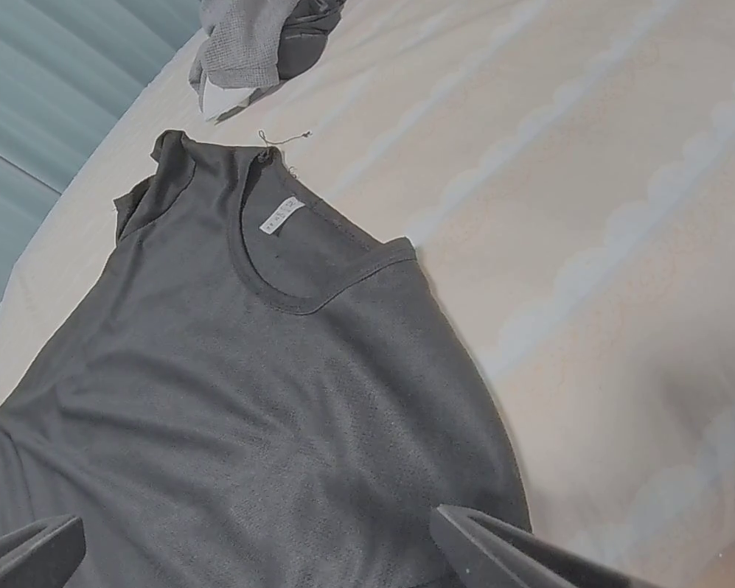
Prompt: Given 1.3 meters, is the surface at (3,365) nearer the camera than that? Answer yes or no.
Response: yes

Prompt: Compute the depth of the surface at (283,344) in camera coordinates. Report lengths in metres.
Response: 0.204

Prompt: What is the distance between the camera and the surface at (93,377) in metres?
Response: 0.292

